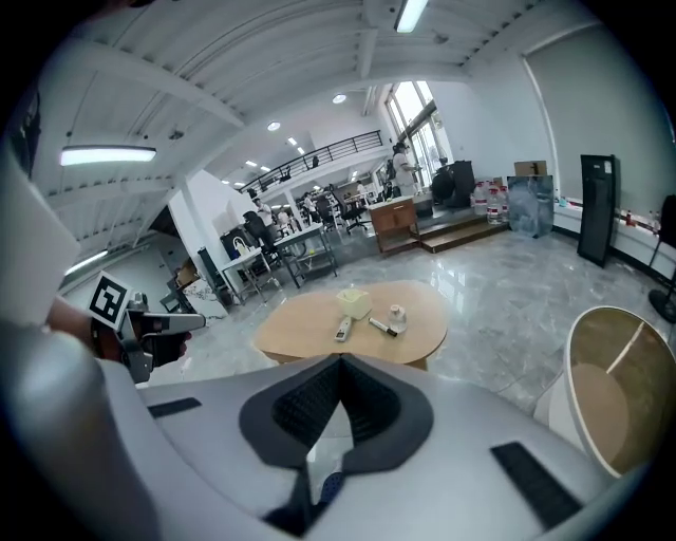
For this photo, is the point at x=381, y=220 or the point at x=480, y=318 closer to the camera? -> the point at x=480, y=318
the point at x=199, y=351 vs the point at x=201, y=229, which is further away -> the point at x=201, y=229
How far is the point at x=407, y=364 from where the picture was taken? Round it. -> 0.4 metres
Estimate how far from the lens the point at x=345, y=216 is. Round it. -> 3.3 metres
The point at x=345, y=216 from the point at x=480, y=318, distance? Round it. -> 3.0 metres
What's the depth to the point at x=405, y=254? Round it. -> 2.2 metres
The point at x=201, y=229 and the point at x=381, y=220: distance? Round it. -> 3.1 metres
